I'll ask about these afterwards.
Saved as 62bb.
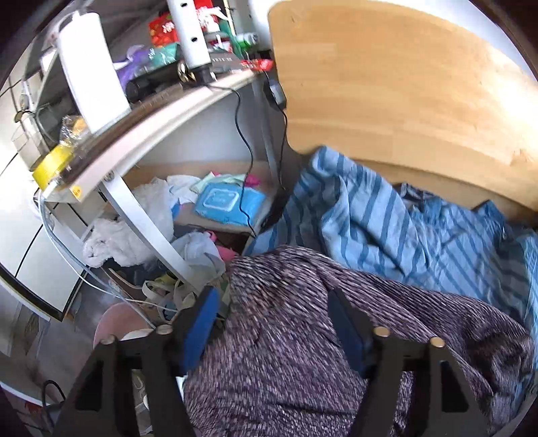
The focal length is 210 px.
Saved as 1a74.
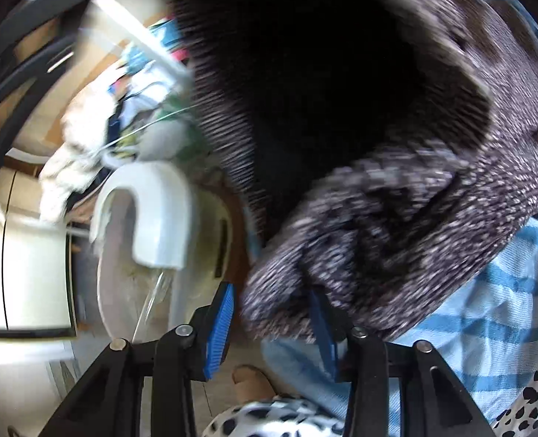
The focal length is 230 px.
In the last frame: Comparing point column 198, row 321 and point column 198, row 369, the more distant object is point column 198, row 321.
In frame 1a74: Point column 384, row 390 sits 4.4 cm from the camera.
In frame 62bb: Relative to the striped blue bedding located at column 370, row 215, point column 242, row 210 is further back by 20.9 cm.
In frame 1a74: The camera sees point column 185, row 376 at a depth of 5.1 cm.
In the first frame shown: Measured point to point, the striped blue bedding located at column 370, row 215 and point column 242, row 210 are 32.5 cm apart.
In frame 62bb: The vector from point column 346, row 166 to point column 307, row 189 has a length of 9.5 cm.
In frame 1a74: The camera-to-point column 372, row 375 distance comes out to 5.1 cm.
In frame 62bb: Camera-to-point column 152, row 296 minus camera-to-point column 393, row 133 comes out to 15.1 cm.
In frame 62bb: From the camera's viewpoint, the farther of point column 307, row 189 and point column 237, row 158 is point column 237, row 158.
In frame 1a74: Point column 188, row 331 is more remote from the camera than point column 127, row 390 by 2.9 cm.
